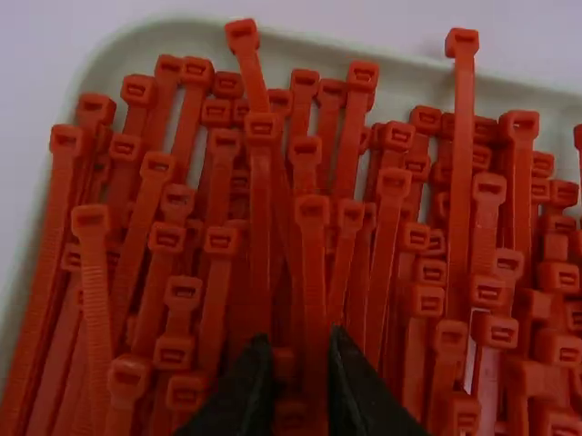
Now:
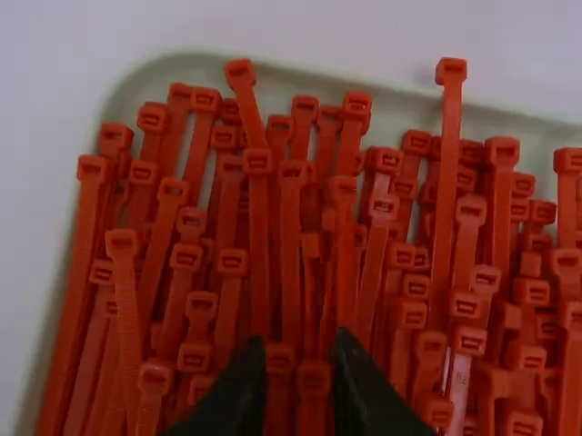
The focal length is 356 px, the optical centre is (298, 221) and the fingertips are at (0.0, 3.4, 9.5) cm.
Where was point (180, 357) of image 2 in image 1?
[156, 352]
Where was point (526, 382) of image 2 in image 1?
[560, 379]
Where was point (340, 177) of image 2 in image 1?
[345, 154]
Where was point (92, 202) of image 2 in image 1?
[65, 177]
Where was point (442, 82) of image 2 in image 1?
[453, 53]
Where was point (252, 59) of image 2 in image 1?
[256, 21]
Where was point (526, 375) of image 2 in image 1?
[558, 371]
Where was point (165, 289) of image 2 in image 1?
[144, 275]
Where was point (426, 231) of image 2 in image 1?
[439, 212]
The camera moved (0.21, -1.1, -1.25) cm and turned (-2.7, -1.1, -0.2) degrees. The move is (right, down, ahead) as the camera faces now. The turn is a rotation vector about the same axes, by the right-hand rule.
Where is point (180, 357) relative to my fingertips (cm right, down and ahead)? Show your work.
Same point in image 1: (156, 352)
Lens distortion: small
Without the rotation = (156, 352) rotated by (2.7, 1.1, 0.2) degrees = (166, 332)
Disparity in y = 332 - 357 = -25 px
Pixels from centre = 332 - 221 = 111 px
Depth = (focal length · move down - pixels from centre · move ahead) / disparity = (356 · (-1.1) - 111 · (-1.25)) / (-25) = (-391.6 - (-138.75)) / (-25) = -252.85 / (-25) = 10.1 cm
Right of the camera = (x - centre x) · depth / focal length = (180 - 298) · 10.1 / 356 = -3.3 cm
Down from the camera = (y - centre y) · depth / focal length = (357 - 221) · 10.1 / 356 = 3.9 cm
Offset = (right, down, depth) - fingertips = (-3.3, 3.9, 10.1) - (0.0, 3.4, 9.5) = (-3.3, 0.5, 0.6) cm
If I closed now, would that point be between the fingertips? maybe
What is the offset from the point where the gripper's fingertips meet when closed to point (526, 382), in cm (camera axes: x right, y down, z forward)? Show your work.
Same point in image 1: (560, 379)
Lens distortion: small
Without the rotation = (560, 379) rotated by (2.7, 1.1, 0.2) degrees = (565, 362)
Disparity in x = 565 - 526 = 39 px
Pixels from centre = 565 - 298 = 267 px
Depth = (focal length · move right - pixels from centre · move ahead) / disparity = (356 · 0.21 - 267 · (-1.25)) / 39 = (74.76 - (-333.75)) / 39 = 408.51 / 39 = 10.5 cm
Right of the camera = (x - centre x) · depth / focal length = (526 - 298) · 10.5 / 356 = 6.7 cm
Down from the camera = (y - centre y) · depth / focal length = (382 - 221) · 10.5 / 356 = 4.7 cm
Offset = (right, down, depth) - fingertips = (6.7, 4.7, 10.5) - (0.0, 3.4, 9.5) = (6.7, 1.3, 1.0) cm
If I closed now, would that point be between the fingertips? no
